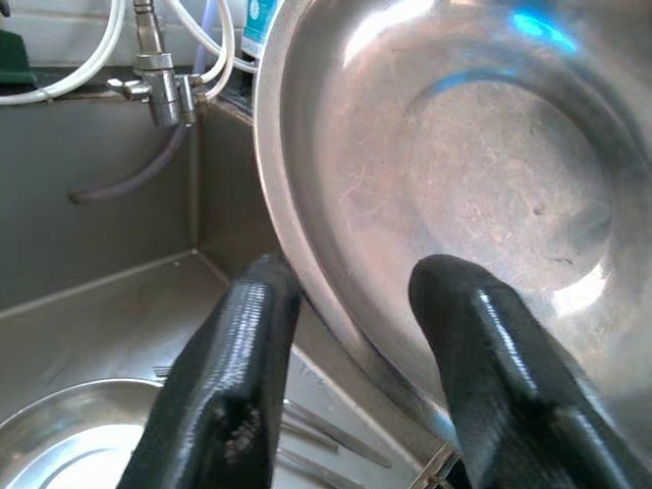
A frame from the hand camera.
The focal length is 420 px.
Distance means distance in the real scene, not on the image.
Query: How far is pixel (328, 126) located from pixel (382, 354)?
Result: ~7.2 centimetres
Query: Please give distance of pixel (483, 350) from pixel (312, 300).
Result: About 3.9 centimetres apart.
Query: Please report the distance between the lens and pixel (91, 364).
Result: 38.6 centimetres or so.
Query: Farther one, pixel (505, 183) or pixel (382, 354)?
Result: It would be pixel (505, 183).
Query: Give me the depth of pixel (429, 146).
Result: About 14.4 centimetres from the camera.
